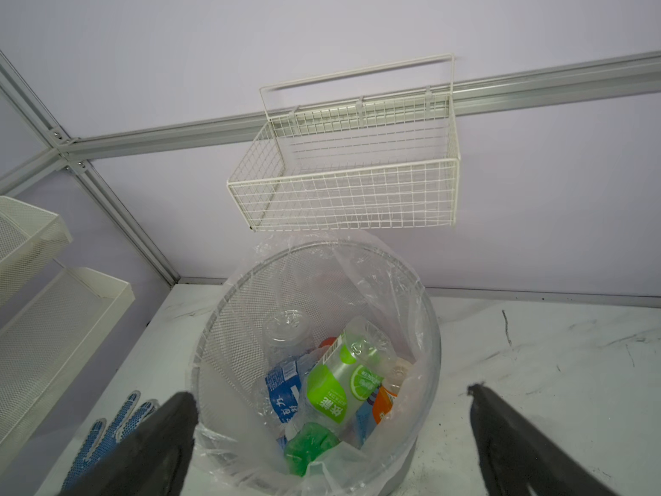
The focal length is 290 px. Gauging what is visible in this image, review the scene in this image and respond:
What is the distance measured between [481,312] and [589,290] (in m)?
0.215

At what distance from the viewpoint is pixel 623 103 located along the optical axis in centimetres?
35.5

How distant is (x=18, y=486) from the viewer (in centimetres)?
53.7

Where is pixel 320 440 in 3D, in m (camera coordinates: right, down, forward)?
(-0.010, 0.180, 0.294)

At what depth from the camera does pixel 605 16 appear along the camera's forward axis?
0.993 ft

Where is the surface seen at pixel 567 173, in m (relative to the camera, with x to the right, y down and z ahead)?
(0.355, -0.104, 0.429)

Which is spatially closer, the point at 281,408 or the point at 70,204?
the point at 281,408

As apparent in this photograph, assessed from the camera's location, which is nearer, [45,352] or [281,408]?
[281,408]

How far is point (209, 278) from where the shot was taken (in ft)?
2.724

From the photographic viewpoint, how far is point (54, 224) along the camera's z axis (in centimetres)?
45.7

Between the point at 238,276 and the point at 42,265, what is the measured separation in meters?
0.358

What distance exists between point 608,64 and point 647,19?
4.2 cm

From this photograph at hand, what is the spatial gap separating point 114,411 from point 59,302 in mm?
238

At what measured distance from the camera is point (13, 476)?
1.748 feet

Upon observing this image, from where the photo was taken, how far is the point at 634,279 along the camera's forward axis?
536mm

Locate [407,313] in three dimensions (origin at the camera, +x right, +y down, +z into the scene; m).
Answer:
(0.088, 0.070, 0.332)

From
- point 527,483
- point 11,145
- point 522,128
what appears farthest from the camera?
point 11,145

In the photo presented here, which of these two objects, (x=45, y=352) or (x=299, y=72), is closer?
(x=299, y=72)

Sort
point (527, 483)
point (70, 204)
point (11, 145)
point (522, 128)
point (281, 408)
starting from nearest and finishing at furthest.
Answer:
point (527, 483) → point (281, 408) → point (522, 128) → point (11, 145) → point (70, 204)

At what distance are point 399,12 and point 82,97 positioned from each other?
0.561 m

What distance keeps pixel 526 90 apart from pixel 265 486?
18.75 inches

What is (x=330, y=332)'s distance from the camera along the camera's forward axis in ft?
1.527

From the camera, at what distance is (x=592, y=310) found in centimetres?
54.0
